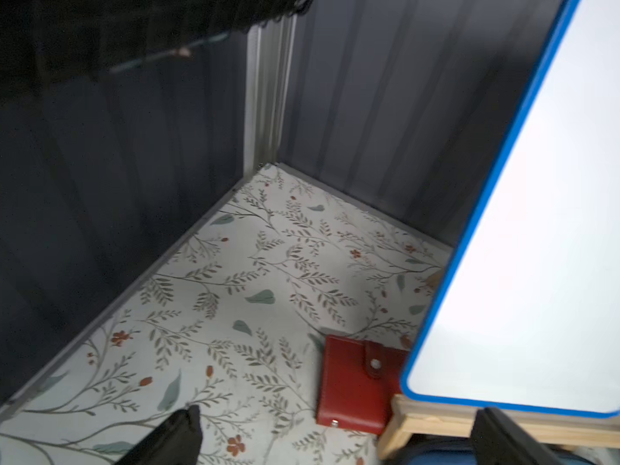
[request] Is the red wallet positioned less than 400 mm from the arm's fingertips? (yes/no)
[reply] yes
